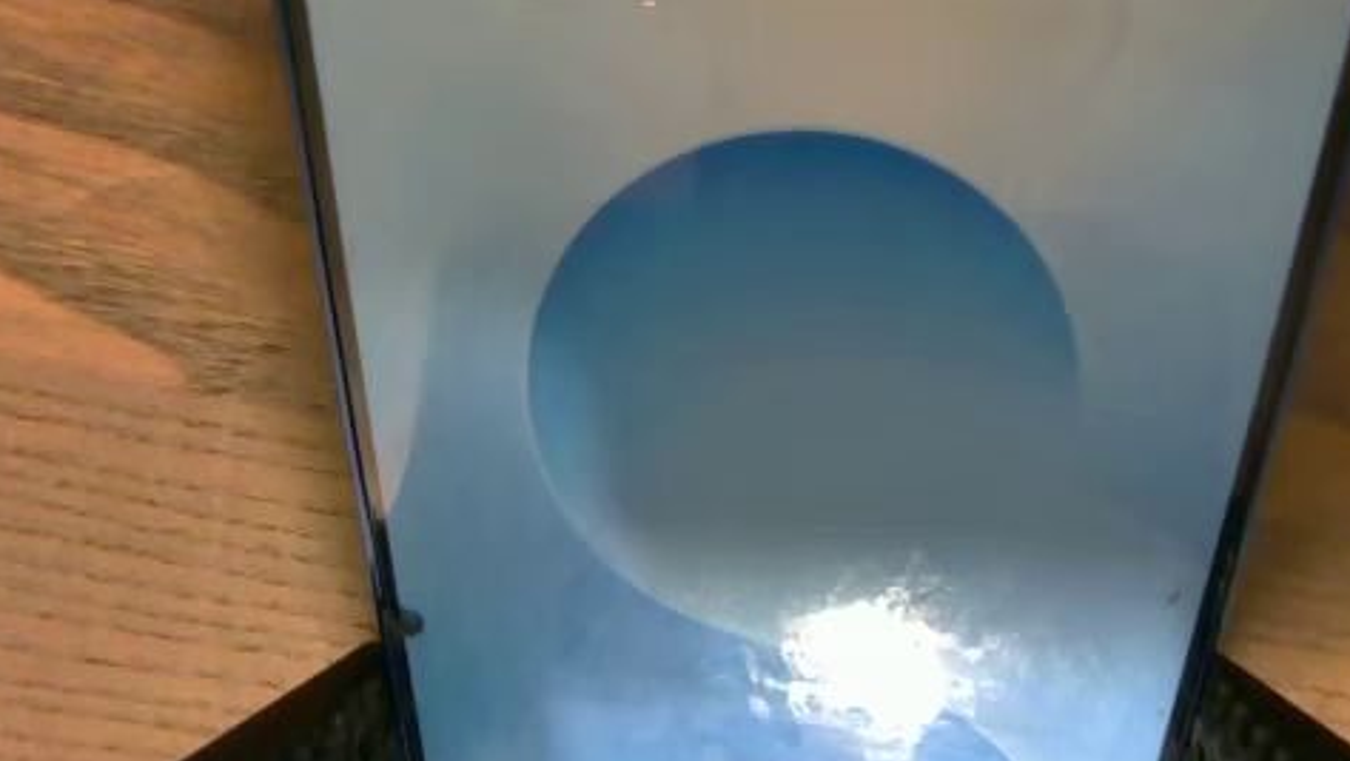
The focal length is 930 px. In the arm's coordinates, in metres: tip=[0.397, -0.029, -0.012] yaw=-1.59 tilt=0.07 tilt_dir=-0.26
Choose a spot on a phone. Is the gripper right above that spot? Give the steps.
Phone: at (827, 152)
Where the gripper would land: (789, 699)
Offset right in the picture ~ 0.003 m
Offset up in the picture ~ 0.056 m
Picture right, in the arm's axes = (cos(yaw), sin(yaw)) = (cos(-1.59), sin(-1.59)) = (-0.019, -1.000)
Picture up, in the arm's axes = (-sin(yaw), cos(yaw)) = (1.000, -0.019)
Move = offset right * picture right + offset up * picture up = 0.003 * (-0.019, -1.000) + 0.056 * (1.000, -0.019) = (0.056, -0.004) m
Goal = tip + move = (0.397, -0.029) + (0.056, -0.004) = (0.453, -0.033) m
Distance to move = sqrt(0.056**2 + (-0.004)**2) = 0.056 m
Lined up (within 0.02 m)? 0.056 >= 0.02, so no
